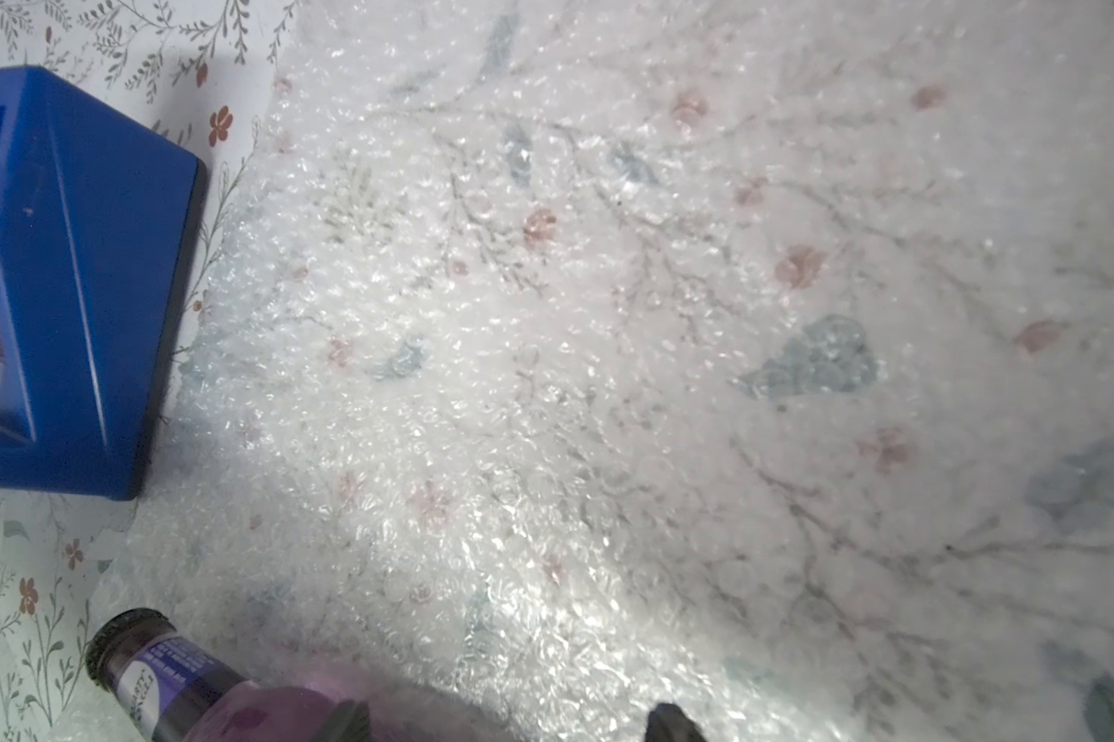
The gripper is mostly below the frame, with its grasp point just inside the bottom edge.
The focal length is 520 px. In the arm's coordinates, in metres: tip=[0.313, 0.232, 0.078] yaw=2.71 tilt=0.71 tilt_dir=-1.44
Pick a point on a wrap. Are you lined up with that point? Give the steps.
Wrap: at (573, 390)
Spot straight below the gripper: (600, 651)
Gap right in the picture ≈ -0.007 m
Gap up in the picture ≈ 0.074 m
Picture right, in the arm's axes = (cos(yaw), sin(yaw)) = (cos(2.71), sin(2.71)) = (-0.908, 0.418)
Picture up, in the arm's axes = (-sin(yaw), cos(yaw)) = (-0.418, -0.908)
Move = gap right * picture right + gap up * picture up = -0.007 * (-0.908, 0.418) + 0.074 * (-0.418, -0.908) = (-0.025, -0.070) m
Target = tip + move = (0.313, 0.232) + (-0.025, -0.070) = (0.288, 0.162) m
Distance to move = sqrt((-0.025)^2 + (-0.070)^2) = 0.074 m
Lined up (within 0.02 m)? 0.074 >= 0.02, so no
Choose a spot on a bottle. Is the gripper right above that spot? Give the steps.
Bottle: at (247, 727)
Spot straight below the gripper: (600, 651)
Gap right in the picture ≈ -0.094 m
Gap up in the picture ≈ -0.021 m
Picture right, in the arm's axes = (cos(yaw), sin(yaw)) = (cos(2.71), sin(2.71)) = (-0.908, 0.418)
Picture up, in the arm's axes = (-sin(yaw), cos(yaw)) = (-0.418, -0.908)
Move = gap right * picture right + gap up * picture up = -0.094 * (-0.908, 0.418) + (-0.021) * (-0.418, -0.908) = (0.094, -0.020) m
Target = tip + move = (0.313, 0.232) + (0.094, -0.020) = (0.407, 0.212) m
Distance to move = sqrt(0.094^2 + (-0.020)^2) = 0.096 m
Lined up (within 0.02 m)? 0.096 >= 0.02, so no
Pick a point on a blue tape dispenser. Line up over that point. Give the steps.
Blue tape dispenser: at (71, 285)
Spot straight below the gripper: (600, 651)
Gap right in the picture ≈ -0.196 m
Gap up in the picture ≈ 0.119 m
Picture right, in the arm's axes = (cos(yaw), sin(yaw)) = (cos(2.71), sin(2.71)) = (-0.908, 0.418)
Picture up, in the arm's axes = (-sin(yaw), cos(yaw)) = (-0.418, -0.908)
Move = gap right * picture right + gap up * picture up = -0.196 * (-0.908, 0.418) + 0.119 * (-0.418, -0.908) = (0.128, -0.190) m
Target = tip + move = (0.313, 0.232) + (0.128, -0.190) = (0.441, 0.042) m
Distance to move = sqrt(0.128^2 + (-0.190)^2) = 0.229 m
Already lined up (within 0.02 m)? 0.229 >= 0.02, so no
